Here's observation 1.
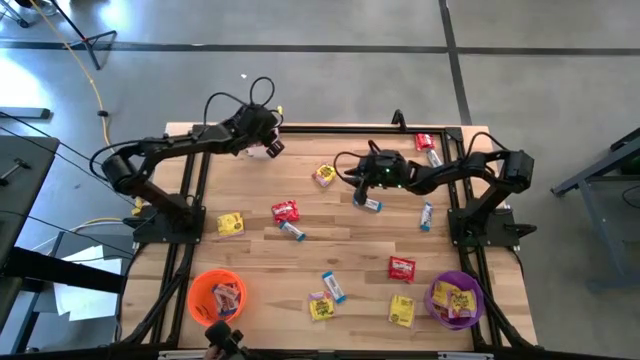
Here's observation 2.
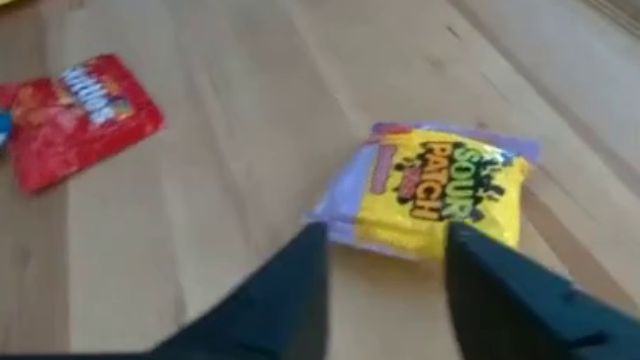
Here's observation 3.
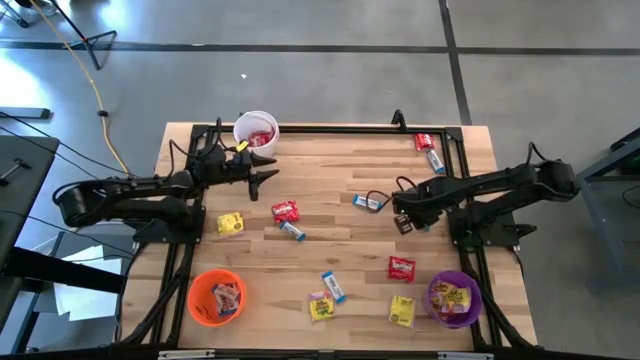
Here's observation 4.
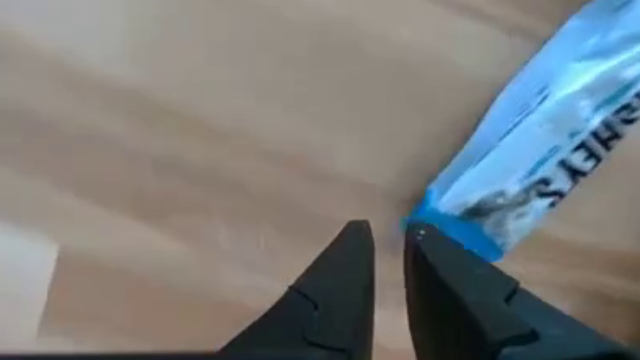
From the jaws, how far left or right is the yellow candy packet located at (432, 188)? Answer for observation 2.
right 22 mm

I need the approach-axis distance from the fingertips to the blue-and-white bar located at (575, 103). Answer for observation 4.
roughly 21 mm

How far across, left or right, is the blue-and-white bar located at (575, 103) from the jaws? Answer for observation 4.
right 42 mm

